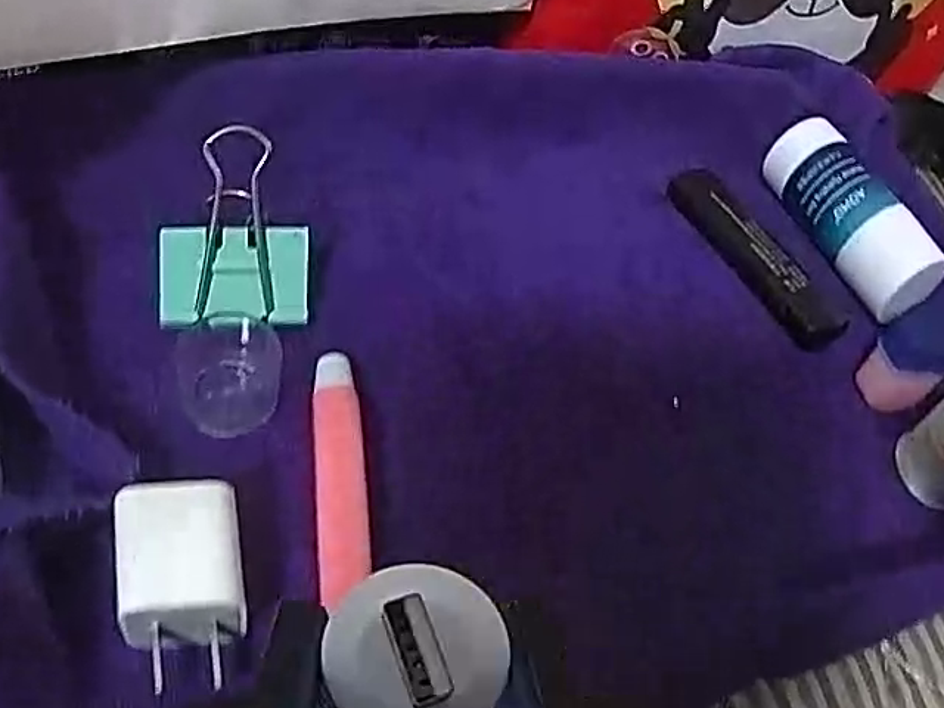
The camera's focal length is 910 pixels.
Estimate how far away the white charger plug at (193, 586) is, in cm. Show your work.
Actual span ≈ 2.6 cm
Endpoints: (116, 591), (242, 583)
Span in pixels = sqrt((242 - 116)^2 + (591 - 583)^2) = 126 px
Distance = focal length * actual span / span in pixels = 910 * 2.6 / 126 = 18.8 cm
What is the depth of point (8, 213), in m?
0.22
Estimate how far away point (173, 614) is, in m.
0.18
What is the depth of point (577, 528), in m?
0.23
